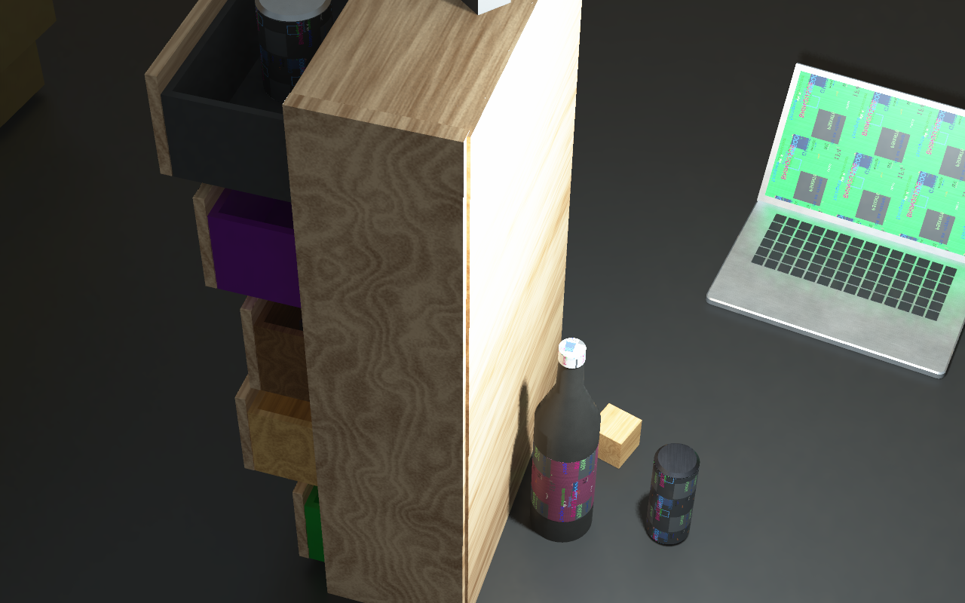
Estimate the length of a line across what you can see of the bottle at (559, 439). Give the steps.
Physical size ~ 7.5 cm
Opposite edges: (533, 437), (598, 442)
Size in pixels = sqrt((598 - 533)**2 + (442 - 437)**2) = 65 px
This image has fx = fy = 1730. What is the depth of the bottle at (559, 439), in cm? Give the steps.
Depth = focal length * physical size / size in pixels = 1730 * 7.5 / 65 = 199.6 cm
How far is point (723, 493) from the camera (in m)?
2.132
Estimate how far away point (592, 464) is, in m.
1.995
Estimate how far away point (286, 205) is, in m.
1.833
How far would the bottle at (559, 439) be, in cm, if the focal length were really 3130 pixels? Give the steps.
Depth = focal length * physical size / size in pixels = 3130 * 7.5 / 65 = 361.2 cm
